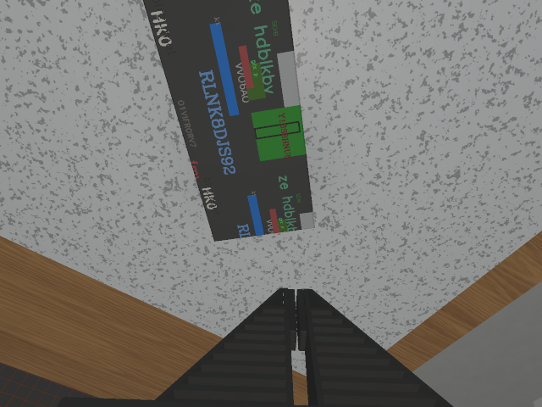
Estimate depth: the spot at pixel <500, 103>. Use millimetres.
208 mm
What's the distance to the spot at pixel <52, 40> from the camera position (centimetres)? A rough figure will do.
19 cm
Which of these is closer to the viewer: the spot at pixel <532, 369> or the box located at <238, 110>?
the box located at <238, 110>
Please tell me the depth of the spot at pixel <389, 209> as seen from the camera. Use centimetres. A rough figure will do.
25 cm
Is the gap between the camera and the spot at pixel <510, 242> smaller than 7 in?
no
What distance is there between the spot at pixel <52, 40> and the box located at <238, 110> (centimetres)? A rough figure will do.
12 cm
